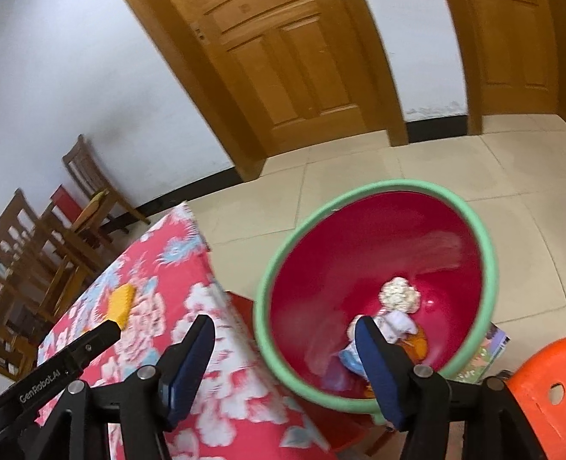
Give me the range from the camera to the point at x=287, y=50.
115.6 cm
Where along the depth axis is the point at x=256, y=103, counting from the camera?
142.7 cm
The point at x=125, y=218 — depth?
202.4 cm
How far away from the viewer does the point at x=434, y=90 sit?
96.7 cm
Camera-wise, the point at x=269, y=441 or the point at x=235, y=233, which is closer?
the point at x=269, y=441
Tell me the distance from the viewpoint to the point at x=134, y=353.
26.8 cm
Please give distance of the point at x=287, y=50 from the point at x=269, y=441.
149.6 cm
